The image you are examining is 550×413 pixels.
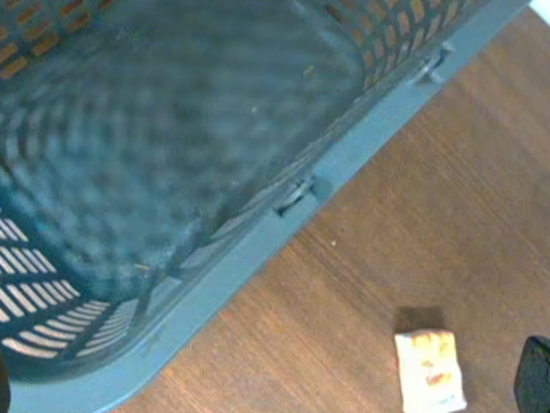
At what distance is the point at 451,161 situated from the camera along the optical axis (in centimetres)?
57.3

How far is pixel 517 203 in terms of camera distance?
57.7 centimetres

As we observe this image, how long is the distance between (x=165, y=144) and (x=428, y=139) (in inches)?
11.26

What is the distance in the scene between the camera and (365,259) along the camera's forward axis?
53.5 centimetres

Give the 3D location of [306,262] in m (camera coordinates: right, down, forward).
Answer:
(0.032, 0.056, 0.524)

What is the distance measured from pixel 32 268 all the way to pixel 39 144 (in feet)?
0.430

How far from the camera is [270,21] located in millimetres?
541

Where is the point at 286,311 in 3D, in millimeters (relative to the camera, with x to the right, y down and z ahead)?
(11, 103, 512)

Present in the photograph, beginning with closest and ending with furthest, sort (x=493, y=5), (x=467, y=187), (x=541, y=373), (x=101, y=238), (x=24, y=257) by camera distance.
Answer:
(x=541, y=373), (x=493, y=5), (x=24, y=257), (x=101, y=238), (x=467, y=187)

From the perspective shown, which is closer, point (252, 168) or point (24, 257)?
point (24, 257)

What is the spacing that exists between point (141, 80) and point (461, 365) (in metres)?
0.431

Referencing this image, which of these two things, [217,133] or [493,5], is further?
[217,133]

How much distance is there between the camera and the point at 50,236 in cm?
46.7

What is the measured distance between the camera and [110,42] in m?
0.508

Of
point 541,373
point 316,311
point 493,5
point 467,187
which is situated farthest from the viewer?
point 467,187

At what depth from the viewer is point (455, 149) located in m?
0.577

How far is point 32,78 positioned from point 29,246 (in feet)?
0.532

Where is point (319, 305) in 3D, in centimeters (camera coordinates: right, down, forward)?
(4.4, 9.8, 51.8)

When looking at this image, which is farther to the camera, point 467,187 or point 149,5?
point 467,187

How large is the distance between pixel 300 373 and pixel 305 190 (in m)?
0.313

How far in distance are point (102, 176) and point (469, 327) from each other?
39.8 cm

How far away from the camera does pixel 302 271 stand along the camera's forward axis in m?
0.522

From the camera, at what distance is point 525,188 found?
22.91 inches
